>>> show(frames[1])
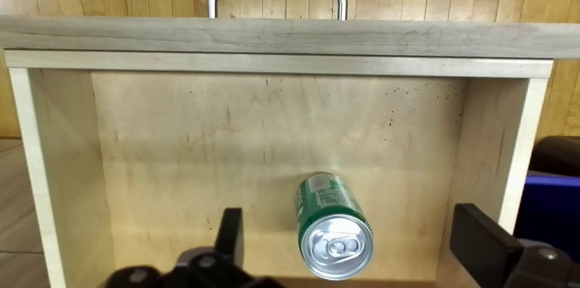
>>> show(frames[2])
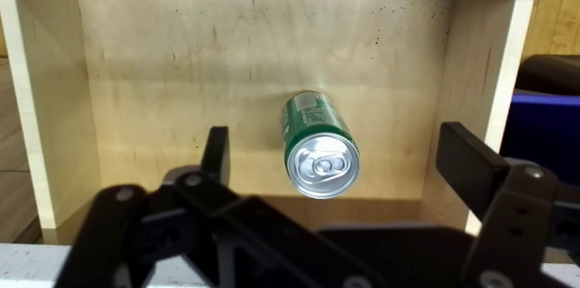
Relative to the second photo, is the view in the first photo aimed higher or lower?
Higher
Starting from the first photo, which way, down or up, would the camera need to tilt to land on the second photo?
Down
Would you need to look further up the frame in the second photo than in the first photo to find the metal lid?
Yes
